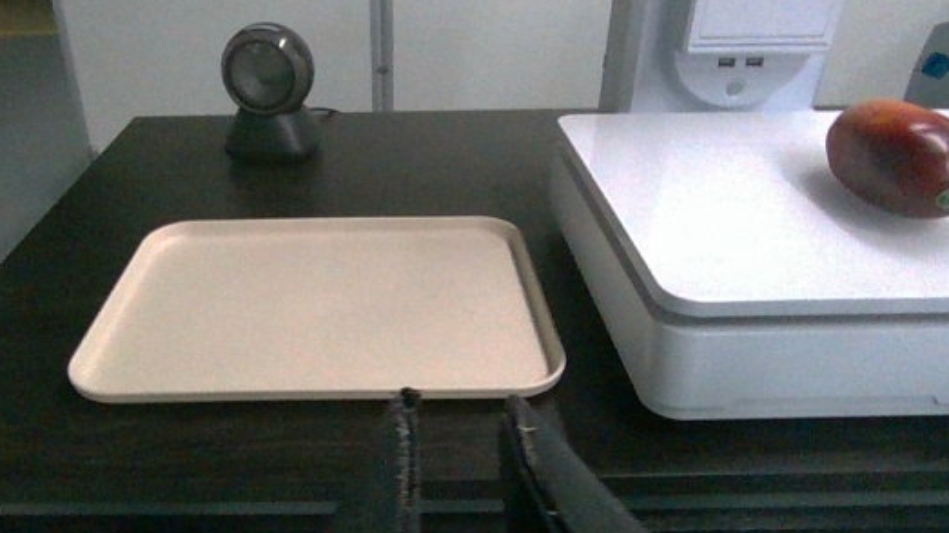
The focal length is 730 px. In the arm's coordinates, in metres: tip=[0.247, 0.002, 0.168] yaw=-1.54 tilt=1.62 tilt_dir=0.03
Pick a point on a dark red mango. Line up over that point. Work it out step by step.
Dark red mango: at (895, 158)
Where the gripper would land: below the image
Error right in the image ≈ 0.272 m
Error up in the image ≈ 0.302 m
Image right, in the arm's axes = (cos(yaw), sin(yaw)) = (cos(-1.54), sin(-1.54)) = (0.031, -1.000)
Image up, in the arm's axes = (-sin(yaw), cos(yaw)) = (1.000, 0.031)
Move = error right * image right + error up * image up = 0.272 * (0.031, -1.000) + 0.302 * (1.000, 0.031) = (0.310, -0.263) m
New position = tip + move = (0.247, 0.002) + (0.310, -0.263) = (0.557, -0.261) m
Distance to move = sqrt(0.310^2 + (-0.263)^2) = 0.407 m
Lined up to begin with (within 0.02 m)? 0.407 >= 0.02, so no
